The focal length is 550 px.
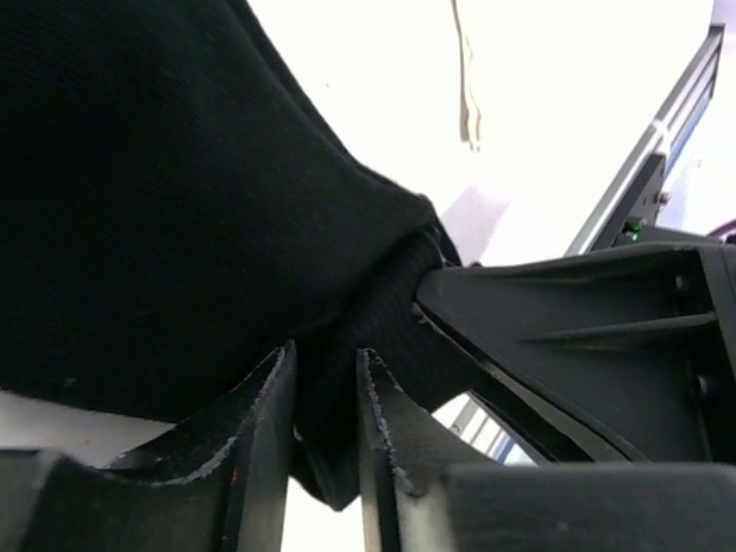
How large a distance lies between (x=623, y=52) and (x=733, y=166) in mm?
379

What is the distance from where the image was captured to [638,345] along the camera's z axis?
0.148 metres

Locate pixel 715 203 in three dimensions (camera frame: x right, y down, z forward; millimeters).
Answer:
(403, -84, 647)

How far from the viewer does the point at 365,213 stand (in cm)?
15.1

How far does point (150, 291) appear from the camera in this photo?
110 mm

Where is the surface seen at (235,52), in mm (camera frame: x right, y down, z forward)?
(-27, -45, 110)

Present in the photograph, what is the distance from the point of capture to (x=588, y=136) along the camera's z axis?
312 millimetres

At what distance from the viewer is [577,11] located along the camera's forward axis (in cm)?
25.3

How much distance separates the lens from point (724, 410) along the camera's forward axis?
12.9 centimetres

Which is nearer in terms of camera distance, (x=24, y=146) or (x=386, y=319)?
(x=24, y=146)

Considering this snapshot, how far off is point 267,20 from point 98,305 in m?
0.071

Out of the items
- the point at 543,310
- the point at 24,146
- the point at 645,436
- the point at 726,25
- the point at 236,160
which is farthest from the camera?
the point at 726,25

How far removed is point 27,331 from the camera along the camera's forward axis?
0.306 feet

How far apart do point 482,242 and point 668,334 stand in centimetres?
10.4

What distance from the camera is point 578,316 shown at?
156 mm

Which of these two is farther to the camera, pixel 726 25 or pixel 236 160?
pixel 726 25

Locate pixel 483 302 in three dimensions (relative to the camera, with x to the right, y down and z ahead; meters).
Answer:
(0.034, 0.008, 0.162)

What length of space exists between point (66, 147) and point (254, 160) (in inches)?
1.57

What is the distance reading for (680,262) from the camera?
154 mm

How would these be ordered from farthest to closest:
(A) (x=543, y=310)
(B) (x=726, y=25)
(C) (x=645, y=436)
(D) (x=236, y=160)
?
(B) (x=726, y=25) → (A) (x=543, y=310) → (C) (x=645, y=436) → (D) (x=236, y=160)

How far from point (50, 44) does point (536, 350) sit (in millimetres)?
131

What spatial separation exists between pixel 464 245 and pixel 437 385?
76 mm

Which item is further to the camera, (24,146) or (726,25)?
(726,25)
